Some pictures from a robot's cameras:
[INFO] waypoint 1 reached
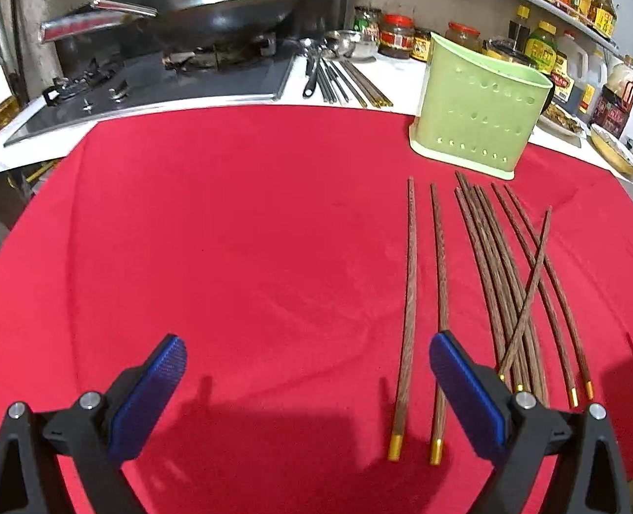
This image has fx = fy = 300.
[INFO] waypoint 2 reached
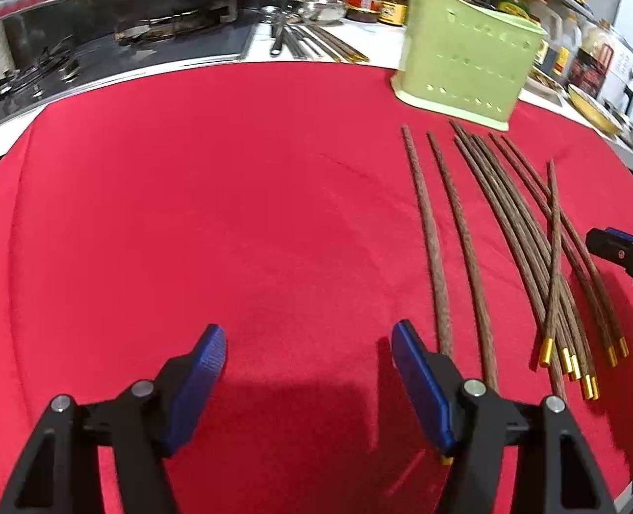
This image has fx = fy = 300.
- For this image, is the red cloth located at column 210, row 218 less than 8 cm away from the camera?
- no
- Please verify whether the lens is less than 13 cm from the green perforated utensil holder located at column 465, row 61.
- no
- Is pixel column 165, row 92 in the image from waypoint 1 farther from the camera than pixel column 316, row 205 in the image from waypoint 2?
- yes
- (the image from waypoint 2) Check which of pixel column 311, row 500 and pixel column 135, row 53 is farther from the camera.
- pixel column 135, row 53
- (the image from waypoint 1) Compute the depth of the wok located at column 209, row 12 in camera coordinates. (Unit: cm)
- 32.5 cm
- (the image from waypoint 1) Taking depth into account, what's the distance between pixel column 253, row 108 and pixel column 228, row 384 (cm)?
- 34.5 cm
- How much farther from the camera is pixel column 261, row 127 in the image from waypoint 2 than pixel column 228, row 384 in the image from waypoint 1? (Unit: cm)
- 5.8 cm
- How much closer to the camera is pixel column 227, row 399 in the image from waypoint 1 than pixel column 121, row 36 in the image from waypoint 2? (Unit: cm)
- 19.2 cm
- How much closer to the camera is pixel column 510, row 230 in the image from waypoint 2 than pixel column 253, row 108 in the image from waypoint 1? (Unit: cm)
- 19.1 cm
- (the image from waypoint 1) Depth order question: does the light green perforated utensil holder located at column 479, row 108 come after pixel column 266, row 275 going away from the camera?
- yes
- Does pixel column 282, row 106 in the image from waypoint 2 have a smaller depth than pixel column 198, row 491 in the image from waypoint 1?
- no
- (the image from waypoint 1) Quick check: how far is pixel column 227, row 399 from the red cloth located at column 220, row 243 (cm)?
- 11.9 cm
